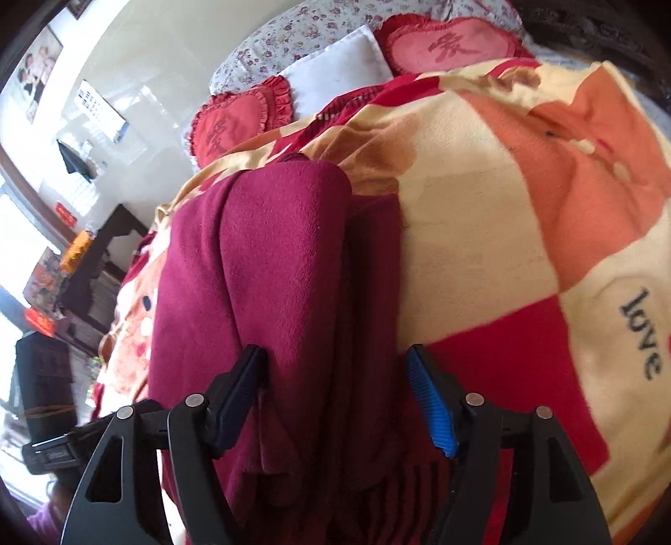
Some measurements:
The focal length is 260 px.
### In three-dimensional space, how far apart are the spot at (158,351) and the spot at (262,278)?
Roughly 12.8 cm.

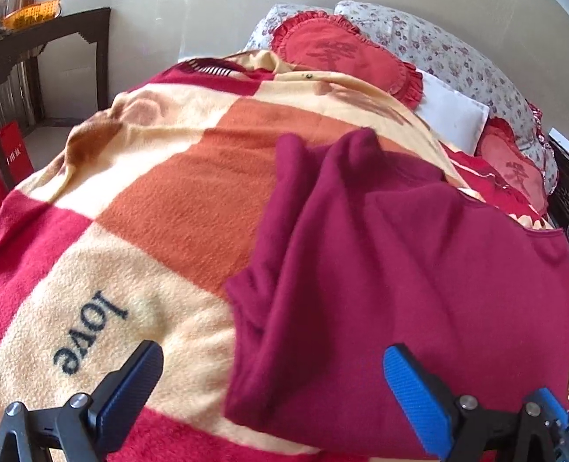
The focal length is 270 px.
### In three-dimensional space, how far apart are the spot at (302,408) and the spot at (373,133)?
Roughly 21.6 cm.

